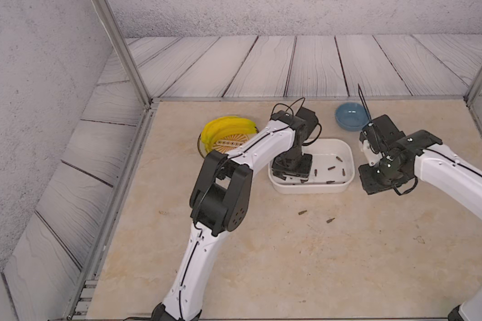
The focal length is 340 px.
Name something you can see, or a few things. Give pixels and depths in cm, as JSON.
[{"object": "yellow bananas", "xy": [215, 128], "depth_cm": 107.8}, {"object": "blue bowl", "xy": [348, 116], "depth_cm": 116.5}]
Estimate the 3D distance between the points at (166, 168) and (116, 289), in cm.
34.7
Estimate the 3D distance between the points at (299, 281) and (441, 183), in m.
0.452
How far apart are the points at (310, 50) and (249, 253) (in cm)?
64.5
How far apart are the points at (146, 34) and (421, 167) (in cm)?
89.6
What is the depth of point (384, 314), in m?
0.790
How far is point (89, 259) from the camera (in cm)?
91.9
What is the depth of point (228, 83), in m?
1.218
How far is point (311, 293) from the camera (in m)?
0.816
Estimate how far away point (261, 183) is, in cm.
101.3
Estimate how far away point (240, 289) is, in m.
0.827
